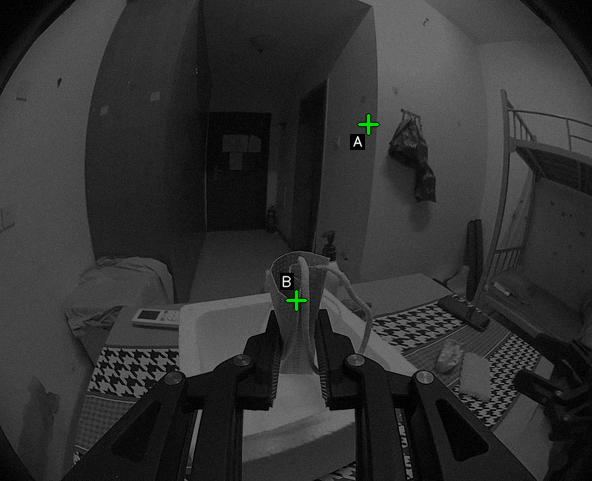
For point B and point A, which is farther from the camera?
point A
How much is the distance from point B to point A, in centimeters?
~160.4 cm
